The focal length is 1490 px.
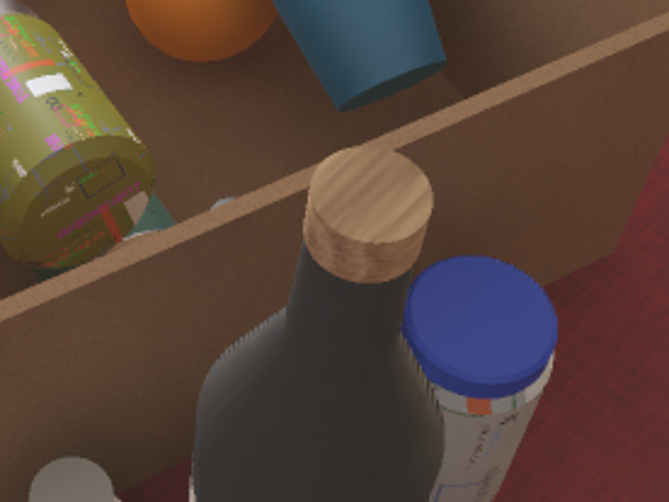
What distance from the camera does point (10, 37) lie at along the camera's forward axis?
605 mm

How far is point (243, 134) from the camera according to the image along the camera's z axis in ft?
2.499

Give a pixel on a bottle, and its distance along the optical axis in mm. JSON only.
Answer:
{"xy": [311, 466], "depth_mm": 426}

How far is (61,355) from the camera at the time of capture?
1.724 ft

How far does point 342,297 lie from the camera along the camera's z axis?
14.98 inches

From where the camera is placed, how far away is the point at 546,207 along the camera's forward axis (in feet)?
2.178

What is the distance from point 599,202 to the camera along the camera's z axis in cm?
69.3

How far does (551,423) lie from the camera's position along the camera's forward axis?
68.9cm
